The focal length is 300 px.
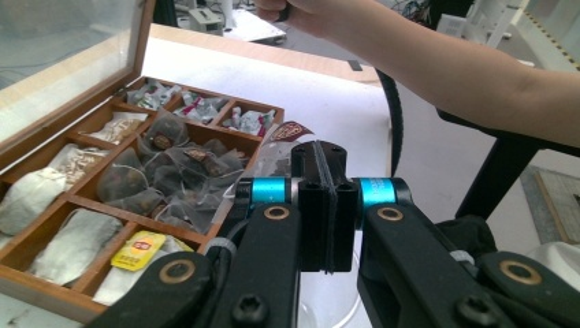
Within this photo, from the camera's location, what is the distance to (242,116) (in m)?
0.353

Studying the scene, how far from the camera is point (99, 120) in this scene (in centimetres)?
32.5

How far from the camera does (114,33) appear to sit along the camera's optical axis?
0.293m

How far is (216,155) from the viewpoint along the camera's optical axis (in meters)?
0.315

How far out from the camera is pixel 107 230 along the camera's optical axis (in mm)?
222

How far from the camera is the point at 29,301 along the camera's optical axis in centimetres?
22.0

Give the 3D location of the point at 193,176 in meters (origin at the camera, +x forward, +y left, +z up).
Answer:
(0.289, 0.094, -0.013)

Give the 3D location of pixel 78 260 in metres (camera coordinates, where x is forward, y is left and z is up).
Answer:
(0.202, 0.145, -0.066)

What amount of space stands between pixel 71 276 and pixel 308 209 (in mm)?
194

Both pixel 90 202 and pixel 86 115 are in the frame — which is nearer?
pixel 90 202

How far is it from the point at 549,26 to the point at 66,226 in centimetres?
397.0

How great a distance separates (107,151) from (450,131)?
1.743 meters

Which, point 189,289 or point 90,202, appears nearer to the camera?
point 189,289

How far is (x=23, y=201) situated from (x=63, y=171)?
4.6 cm

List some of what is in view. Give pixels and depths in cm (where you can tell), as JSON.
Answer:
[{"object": "clear tea sachet", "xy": [278, 156]}, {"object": "yellow-labelled bag", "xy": [140, 249], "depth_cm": 21.2}]

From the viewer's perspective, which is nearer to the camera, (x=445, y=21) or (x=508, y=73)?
(x=508, y=73)

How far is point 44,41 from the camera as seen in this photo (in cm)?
22.6

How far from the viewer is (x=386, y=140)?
0.418 m
